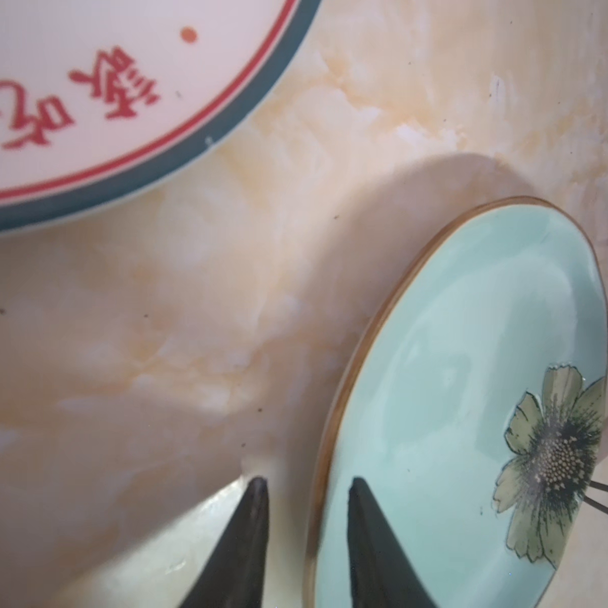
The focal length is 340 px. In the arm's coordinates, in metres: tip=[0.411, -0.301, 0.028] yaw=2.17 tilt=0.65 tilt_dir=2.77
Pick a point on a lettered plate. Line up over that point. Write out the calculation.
Lettered plate: pixel (12, 112)
Spot straight below the gripper: (303, 500)
Offset right in the image ≈ -0.056 m
Offset up in the image ≈ 0.085 m
Image right, in the arm's axes = (cos(yaw), sin(yaw)) = (cos(2.17), sin(2.17)) = (-0.564, 0.826)
Image up, in the arm's axes = (-sin(yaw), cos(yaw)) = (-0.826, -0.564)
Move = offset right × image right + offset up × image up = -0.056 × (-0.564, 0.826) + 0.085 × (-0.826, -0.564) = (-0.039, -0.094) m
Target = tip + move = (0.411, -0.301) + (-0.039, -0.094) = (0.372, -0.395) m
Distance to move = √((-0.039)² + (-0.094)²) = 0.102 m
Lined up to begin with (within 0.02 m)? 0.102 ≥ 0.02, so no
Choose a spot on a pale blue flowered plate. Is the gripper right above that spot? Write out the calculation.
Pale blue flowered plate: pixel (465, 423)
Spot straight below the gripper: (303, 500)
Offset right in the image ≈ 0.090 m
Offset up in the image ≈ -0.005 m (measured parallel to the ground, though from here the point appears above the landing spot)
Image right, in the arm's axes = (cos(yaw), sin(yaw)) = (cos(2.17), sin(2.17)) = (-0.564, 0.826)
Image up, in the arm's axes = (-sin(yaw), cos(yaw)) = (-0.826, -0.564)
Move = offset right × image right + offset up × image up = 0.090 × (-0.564, 0.826) + (-0.005) × (-0.826, -0.564) = (-0.047, 0.077) m
Target = tip + move = (0.411, -0.301) + (-0.047, 0.077) = (0.364, -0.224) m
Distance to move = √((-0.047)² + 0.077²) = 0.090 m
Lined up (within 0.02 m)? 0.090 ≥ 0.02, so no
